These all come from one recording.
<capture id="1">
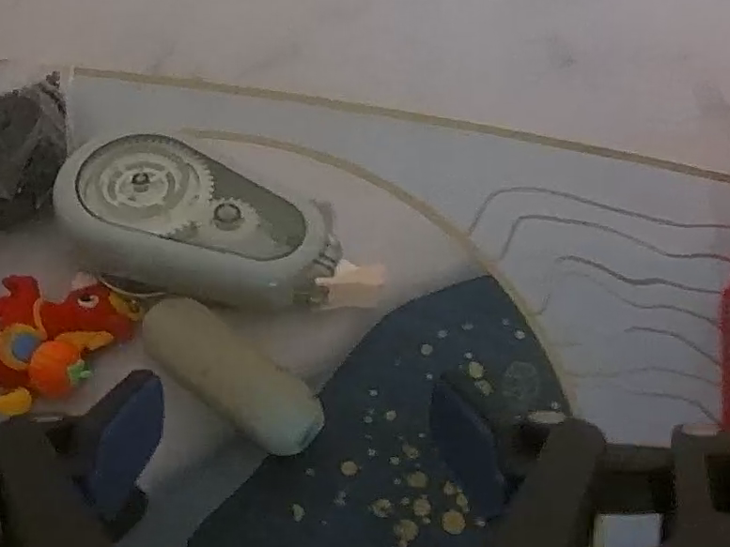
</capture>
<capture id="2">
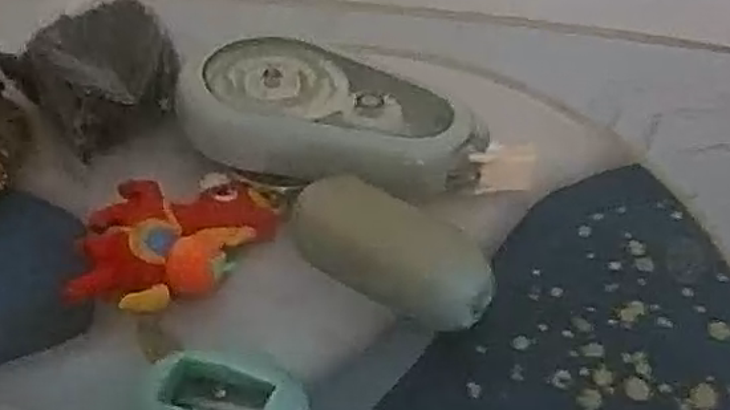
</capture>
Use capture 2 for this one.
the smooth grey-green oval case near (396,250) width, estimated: 0.025 m
